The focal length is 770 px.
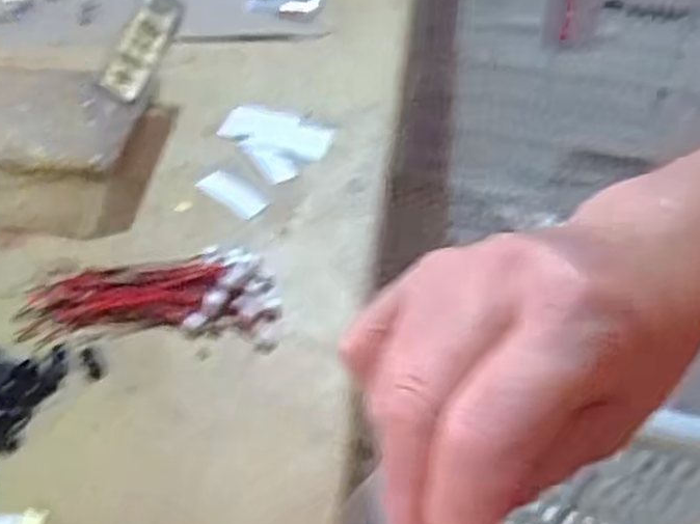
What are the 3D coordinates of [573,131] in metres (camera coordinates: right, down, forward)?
(0.278, -0.161, 1.040)

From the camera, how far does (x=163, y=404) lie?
1.192 feet

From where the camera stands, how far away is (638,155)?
105.8 centimetres

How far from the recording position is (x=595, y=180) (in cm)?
108.1

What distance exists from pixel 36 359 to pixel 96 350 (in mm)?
30

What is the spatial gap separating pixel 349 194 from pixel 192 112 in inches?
5.26

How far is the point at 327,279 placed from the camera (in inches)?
16.48

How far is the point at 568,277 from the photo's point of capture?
19.5 cm

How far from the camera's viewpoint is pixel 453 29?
0.971 metres

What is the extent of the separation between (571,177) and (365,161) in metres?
0.648

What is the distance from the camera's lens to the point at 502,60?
3.262ft

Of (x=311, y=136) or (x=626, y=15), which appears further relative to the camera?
(x=626, y=15)

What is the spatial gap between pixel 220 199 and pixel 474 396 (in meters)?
0.314

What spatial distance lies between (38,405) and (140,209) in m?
0.145

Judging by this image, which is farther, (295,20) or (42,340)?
(295,20)

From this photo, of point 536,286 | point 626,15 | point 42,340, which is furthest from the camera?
point 626,15

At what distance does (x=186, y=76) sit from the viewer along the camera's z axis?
22.02 inches

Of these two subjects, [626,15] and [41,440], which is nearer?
[41,440]

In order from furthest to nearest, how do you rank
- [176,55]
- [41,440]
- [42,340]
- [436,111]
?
1. [436,111]
2. [176,55]
3. [42,340]
4. [41,440]

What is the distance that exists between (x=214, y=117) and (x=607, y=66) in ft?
2.014

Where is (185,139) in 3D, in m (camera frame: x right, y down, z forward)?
(-0.109, -0.079, 0.506)

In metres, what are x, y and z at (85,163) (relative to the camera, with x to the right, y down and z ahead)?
(-0.166, -0.061, 0.476)

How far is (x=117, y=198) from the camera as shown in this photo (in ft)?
1.503
